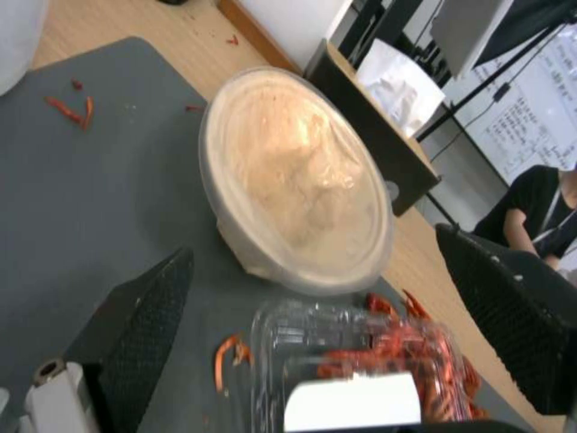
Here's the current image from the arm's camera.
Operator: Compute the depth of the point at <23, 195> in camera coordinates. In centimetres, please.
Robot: 14.5
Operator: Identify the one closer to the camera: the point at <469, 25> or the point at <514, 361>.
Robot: point at <514, 361>
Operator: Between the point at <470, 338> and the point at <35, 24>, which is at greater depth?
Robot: point at <470, 338>
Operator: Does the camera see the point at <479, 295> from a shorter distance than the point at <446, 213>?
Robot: yes
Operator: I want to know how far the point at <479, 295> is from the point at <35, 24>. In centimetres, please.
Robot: 24.0
